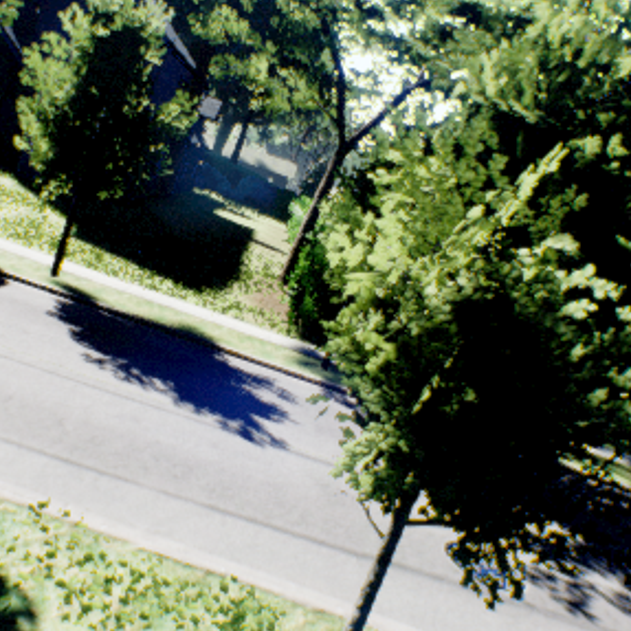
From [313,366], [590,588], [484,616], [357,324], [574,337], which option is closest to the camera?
[574,337]

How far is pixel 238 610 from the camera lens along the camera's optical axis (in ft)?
22.8

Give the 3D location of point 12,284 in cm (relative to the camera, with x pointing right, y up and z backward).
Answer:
(-689, 72, -1521)

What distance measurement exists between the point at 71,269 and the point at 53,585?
13.2 metres

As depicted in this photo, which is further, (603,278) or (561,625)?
(561,625)

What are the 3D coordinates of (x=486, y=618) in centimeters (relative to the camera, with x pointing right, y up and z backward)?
(200, -362, -896)

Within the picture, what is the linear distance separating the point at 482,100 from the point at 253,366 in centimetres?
1130

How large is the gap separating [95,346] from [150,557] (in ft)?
22.5

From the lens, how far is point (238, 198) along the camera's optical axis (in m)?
65.4

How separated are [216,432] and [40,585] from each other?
531 cm

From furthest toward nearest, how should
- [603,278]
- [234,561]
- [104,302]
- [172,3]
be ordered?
[172,3] → [104,302] → [234,561] → [603,278]

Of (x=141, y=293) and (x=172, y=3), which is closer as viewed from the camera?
(x=141, y=293)

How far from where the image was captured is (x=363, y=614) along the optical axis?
6.50 m

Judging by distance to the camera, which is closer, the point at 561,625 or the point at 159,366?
the point at 561,625

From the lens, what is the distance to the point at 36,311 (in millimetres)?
13991

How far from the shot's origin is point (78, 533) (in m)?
7.16

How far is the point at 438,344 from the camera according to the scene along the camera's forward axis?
210 inches

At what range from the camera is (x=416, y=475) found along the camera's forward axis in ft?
16.1

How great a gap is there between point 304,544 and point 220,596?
2073 mm

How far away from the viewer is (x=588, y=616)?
10090 mm

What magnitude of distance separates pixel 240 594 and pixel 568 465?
1191 cm

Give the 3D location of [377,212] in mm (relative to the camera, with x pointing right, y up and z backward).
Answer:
(1281, 2326, -15665)

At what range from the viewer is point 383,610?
8.27 metres
